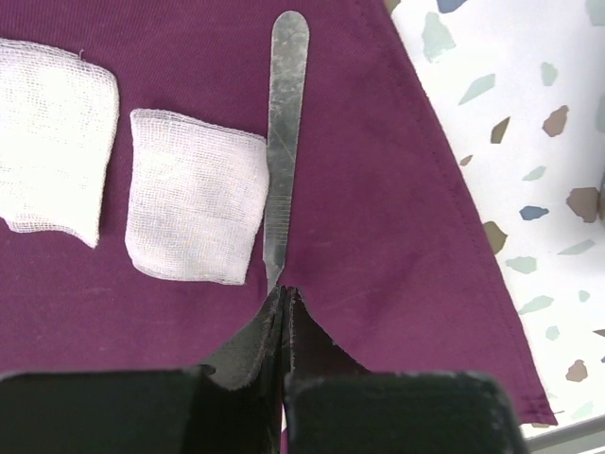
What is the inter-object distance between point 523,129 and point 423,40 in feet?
0.167

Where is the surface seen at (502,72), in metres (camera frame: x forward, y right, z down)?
(0.123, 0.065, -0.053)

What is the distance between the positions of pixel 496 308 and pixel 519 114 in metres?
0.092

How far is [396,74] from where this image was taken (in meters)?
0.119

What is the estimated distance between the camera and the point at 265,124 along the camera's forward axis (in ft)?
0.414

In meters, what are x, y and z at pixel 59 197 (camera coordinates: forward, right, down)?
(0.133, -0.091, -0.012)

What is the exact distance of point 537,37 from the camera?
0.118 m

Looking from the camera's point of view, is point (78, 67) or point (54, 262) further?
point (54, 262)

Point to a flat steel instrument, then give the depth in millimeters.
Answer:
(284,142), 129 millimeters

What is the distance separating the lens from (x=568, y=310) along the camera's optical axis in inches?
7.21

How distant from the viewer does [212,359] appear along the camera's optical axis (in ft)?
0.260

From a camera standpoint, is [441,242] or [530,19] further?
[441,242]

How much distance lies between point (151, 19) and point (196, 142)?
0.038 m

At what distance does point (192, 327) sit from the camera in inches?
6.87

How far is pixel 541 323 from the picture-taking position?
187 mm

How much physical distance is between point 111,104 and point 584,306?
0.742 feet

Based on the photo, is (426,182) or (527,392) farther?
(527,392)

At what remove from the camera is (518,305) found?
0.180m
